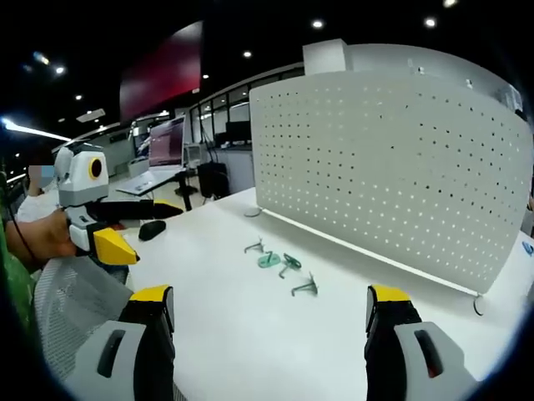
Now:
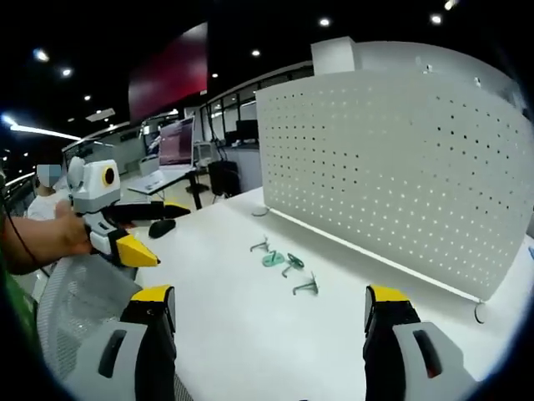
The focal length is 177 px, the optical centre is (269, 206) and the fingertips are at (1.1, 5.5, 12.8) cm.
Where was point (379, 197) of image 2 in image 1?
[375, 195]
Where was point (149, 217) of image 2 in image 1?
[138, 217]
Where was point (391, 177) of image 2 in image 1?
[388, 175]
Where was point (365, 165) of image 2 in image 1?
[361, 163]
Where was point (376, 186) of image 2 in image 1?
[373, 184]
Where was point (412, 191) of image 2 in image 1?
[409, 188]
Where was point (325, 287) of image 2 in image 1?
[324, 287]
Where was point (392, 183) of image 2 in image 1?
[389, 181]
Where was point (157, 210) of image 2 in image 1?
[146, 209]
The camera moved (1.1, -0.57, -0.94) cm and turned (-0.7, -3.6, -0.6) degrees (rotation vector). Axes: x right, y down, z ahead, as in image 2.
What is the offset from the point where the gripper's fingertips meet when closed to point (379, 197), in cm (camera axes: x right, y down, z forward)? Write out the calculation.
Same point in image 1: (375, 195)
Lens distortion: too large to triangulate
Estimated depth: about 28.6 cm
Right of the camera: about 20.6 cm
Down from the camera: about -1.7 cm
From the fingertips = (right, down, depth) - fingertips = (20.6, -1.7, 28.6) - (1.1, 5.5, 12.8) = (19.5, -7.2, 15.8) cm
Between the fingers? no
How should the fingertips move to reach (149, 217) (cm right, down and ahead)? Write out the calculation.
Same point in image 1: (138, 217)
Lens distortion: too large to triangulate
Estimated depth: about 21.3 cm
Right of the camera: about -17.4 cm
Down from the camera: about 1.6 cm
From the fingertips = (right, down, depth) - fingertips = (-17.4, 1.6, 21.3) - (1.1, 5.5, 12.8) = (-18.5, -3.9, 8.5) cm
Between the fingers? no
